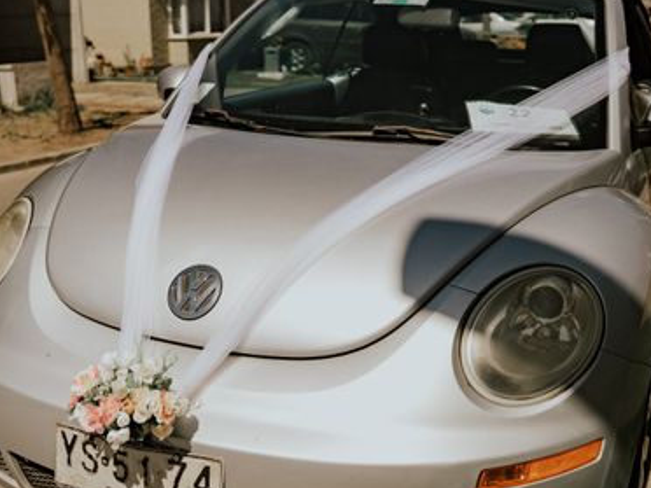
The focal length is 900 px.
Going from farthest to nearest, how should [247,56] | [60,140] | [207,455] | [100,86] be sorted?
[100,86]
[60,140]
[247,56]
[207,455]

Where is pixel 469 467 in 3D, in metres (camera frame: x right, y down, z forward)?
(0.31, 0.49, 1.96)

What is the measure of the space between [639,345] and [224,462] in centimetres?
106

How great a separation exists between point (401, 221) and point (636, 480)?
97 cm

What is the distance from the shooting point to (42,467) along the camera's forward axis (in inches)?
92.7

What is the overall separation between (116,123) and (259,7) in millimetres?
9536

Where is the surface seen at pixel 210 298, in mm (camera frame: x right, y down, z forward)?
(-283, 134, 2262)

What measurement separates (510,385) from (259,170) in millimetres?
1047

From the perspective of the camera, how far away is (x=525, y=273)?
7.15 feet

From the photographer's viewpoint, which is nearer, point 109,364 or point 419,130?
point 109,364

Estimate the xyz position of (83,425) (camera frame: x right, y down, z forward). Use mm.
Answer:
(-557, 418, 2126)

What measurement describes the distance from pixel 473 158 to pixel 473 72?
761 mm

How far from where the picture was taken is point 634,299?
2.22 m

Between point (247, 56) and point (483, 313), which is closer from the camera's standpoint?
point (483, 313)

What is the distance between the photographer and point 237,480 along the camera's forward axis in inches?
80.3

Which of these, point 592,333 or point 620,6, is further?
point 620,6

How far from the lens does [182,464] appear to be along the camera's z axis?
2091mm

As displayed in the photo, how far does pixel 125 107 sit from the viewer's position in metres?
15.0

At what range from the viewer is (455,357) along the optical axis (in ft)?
6.78

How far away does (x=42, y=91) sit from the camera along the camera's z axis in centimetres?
1475

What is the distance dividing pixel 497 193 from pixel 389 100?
39.8 inches

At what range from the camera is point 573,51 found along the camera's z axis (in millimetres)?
3350

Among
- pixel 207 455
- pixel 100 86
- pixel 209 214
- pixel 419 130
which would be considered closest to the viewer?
pixel 207 455
